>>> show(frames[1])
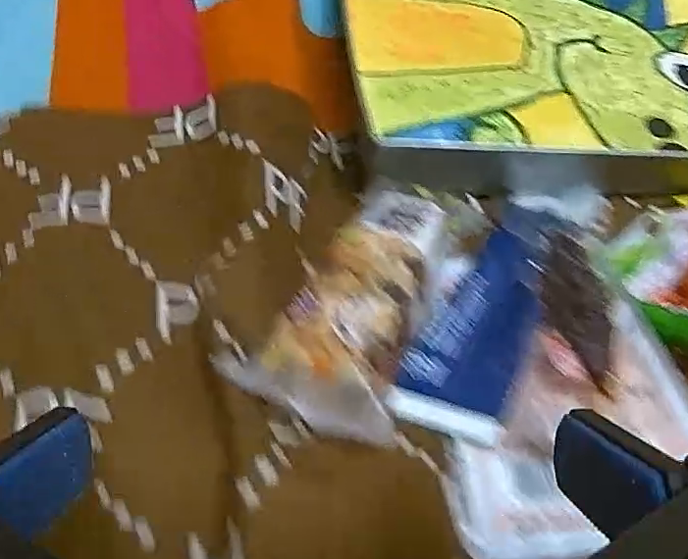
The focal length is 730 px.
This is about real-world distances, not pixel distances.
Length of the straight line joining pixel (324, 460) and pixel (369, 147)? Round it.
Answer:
Roughly 16 centimetres in a straight line.
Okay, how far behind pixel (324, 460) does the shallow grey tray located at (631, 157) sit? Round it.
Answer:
Just about 12 centimetres.
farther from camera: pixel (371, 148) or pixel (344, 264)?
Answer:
Pixel (371, 148), I'd say.
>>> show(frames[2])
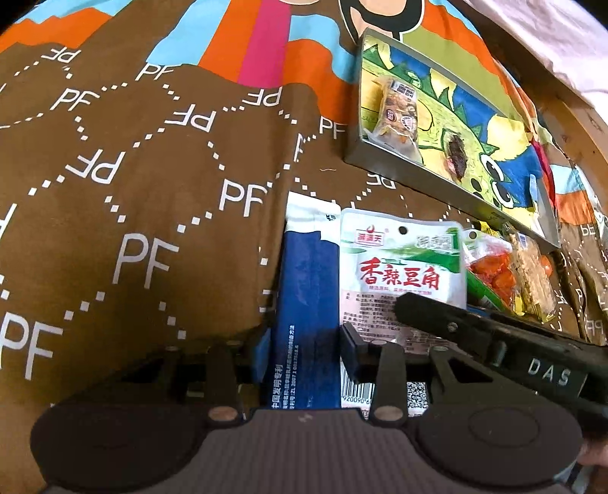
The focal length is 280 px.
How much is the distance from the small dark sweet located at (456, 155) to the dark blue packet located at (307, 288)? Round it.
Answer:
roughly 27 centimetres
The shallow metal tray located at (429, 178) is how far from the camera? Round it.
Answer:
Estimated at 24 centimetres.
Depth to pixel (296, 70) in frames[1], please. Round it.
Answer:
It's about 36 centimetres away.
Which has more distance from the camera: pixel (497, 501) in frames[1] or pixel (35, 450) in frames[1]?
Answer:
I'd go with pixel (497, 501) in frames[1].
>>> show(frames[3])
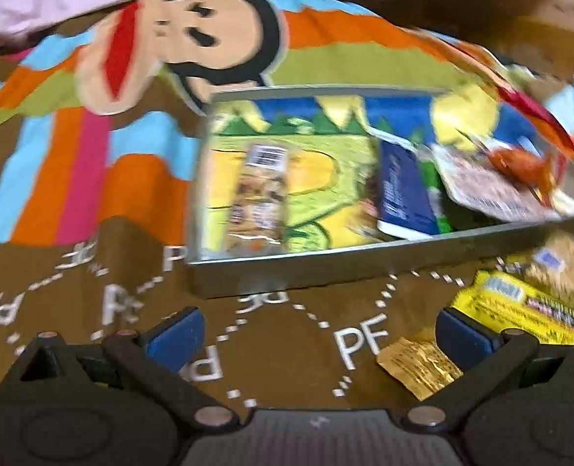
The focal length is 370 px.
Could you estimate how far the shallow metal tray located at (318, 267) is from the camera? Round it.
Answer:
The shallow metal tray located at (318, 267) sits about 22 centimetres away.
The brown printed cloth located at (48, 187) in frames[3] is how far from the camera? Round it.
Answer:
Somewhere near 27 centimetres.
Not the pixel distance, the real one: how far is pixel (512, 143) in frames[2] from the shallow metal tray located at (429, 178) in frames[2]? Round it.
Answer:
My estimate is 32 centimetres.
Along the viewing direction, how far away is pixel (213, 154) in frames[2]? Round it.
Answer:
About 16 centimetres from the camera.
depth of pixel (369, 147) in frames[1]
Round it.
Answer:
The depth is 33 centimetres.
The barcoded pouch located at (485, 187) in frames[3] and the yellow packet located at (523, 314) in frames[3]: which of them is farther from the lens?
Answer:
The farther one is the barcoded pouch.
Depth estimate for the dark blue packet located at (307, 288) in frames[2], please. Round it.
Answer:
About 15 centimetres from the camera.
